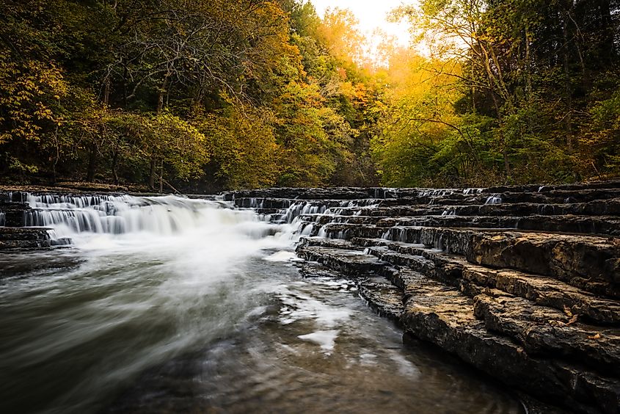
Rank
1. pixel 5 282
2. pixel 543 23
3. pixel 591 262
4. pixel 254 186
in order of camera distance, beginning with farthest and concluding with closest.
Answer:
pixel 254 186, pixel 543 23, pixel 5 282, pixel 591 262

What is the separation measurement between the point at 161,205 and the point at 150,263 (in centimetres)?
493

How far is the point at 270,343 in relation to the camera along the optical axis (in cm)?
270

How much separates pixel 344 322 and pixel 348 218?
4.99m

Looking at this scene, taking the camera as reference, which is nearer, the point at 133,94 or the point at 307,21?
the point at 133,94

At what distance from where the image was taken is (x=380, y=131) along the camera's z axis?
2336cm

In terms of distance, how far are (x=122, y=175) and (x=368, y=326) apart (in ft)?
59.7

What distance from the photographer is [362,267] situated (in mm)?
4664

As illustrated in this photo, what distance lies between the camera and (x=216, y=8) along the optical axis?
1291 centimetres

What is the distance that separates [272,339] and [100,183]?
15224mm

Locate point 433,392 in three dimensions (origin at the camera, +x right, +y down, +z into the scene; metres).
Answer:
(0.76, 1.14, 2.00)

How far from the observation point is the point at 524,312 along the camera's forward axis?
213 cm

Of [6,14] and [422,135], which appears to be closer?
[6,14]

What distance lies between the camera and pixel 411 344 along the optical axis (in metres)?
2.63

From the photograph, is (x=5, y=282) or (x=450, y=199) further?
(x=450, y=199)

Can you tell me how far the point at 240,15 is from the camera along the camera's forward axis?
13469 millimetres

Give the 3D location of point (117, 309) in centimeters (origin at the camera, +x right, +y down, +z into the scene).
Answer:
(-216, 115, 367)

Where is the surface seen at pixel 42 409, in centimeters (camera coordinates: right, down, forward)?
(-157, 119, 192)

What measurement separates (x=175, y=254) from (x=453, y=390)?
6588mm

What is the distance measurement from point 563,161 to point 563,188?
4475 millimetres

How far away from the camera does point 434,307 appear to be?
271 cm

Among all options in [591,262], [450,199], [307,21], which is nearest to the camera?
[591,262]

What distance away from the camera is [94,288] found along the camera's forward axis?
14.7 ft
